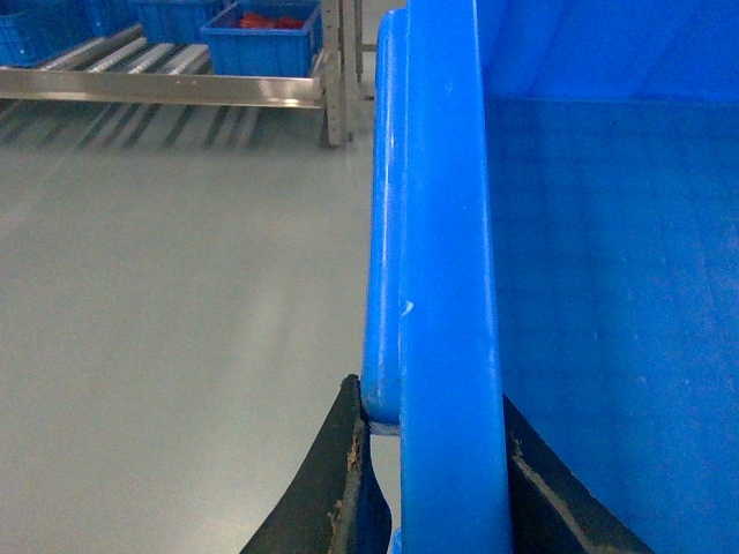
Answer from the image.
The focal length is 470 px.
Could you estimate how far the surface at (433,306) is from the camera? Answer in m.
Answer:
about 0.074 meters
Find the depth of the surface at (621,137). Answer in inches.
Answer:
about 10.6 inches
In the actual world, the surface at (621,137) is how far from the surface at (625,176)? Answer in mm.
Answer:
about 26 millimeters
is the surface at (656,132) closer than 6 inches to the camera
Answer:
no
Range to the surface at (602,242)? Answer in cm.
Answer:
about 24.7 centimeters
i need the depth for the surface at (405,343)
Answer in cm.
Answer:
about 7.3 centimeters
